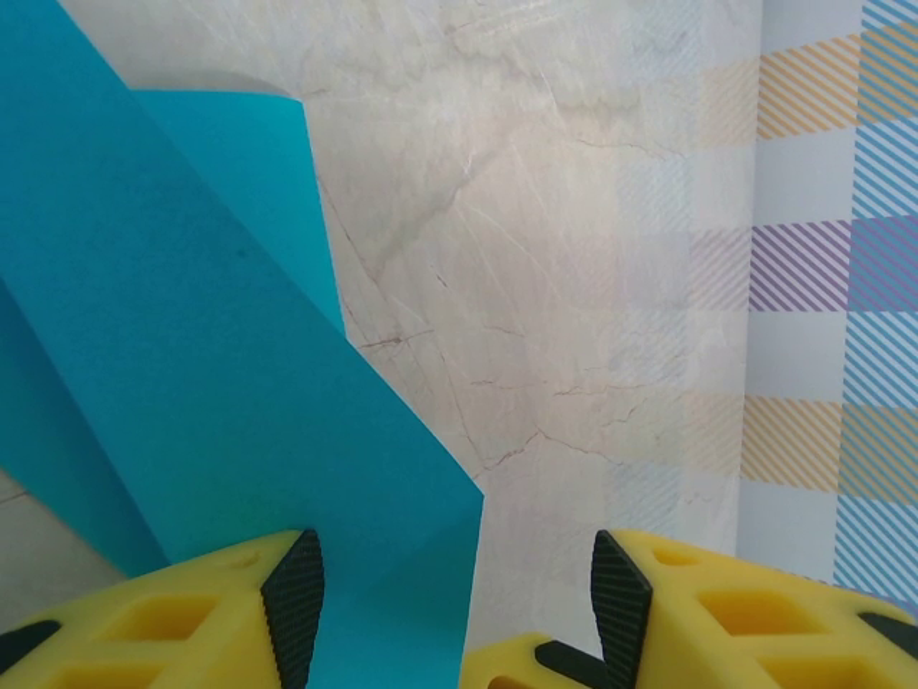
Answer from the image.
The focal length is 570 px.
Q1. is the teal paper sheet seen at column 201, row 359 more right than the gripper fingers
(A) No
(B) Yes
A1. (A) No

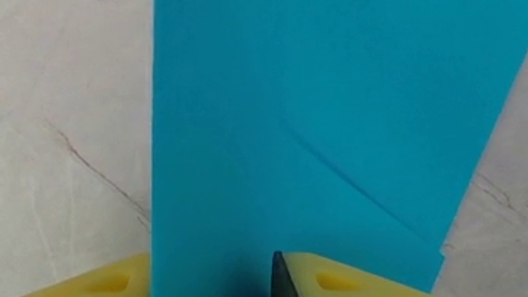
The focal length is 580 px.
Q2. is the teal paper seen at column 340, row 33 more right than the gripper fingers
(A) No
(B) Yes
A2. (B) Yes

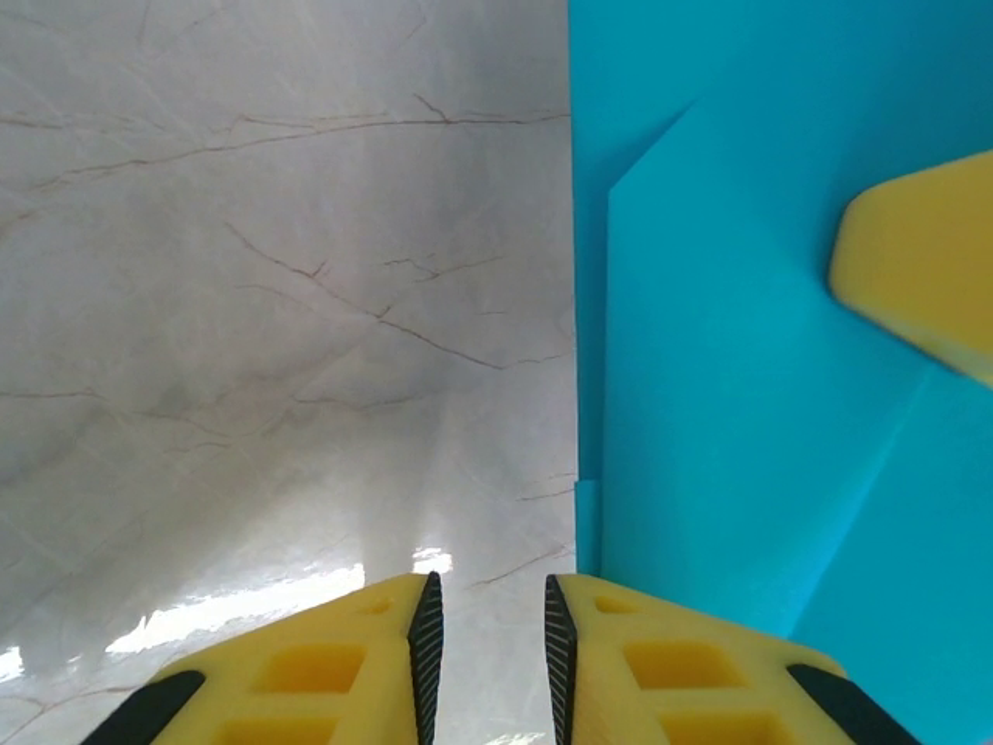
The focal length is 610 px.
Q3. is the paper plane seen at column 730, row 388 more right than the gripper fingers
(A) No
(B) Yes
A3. (B) Yes

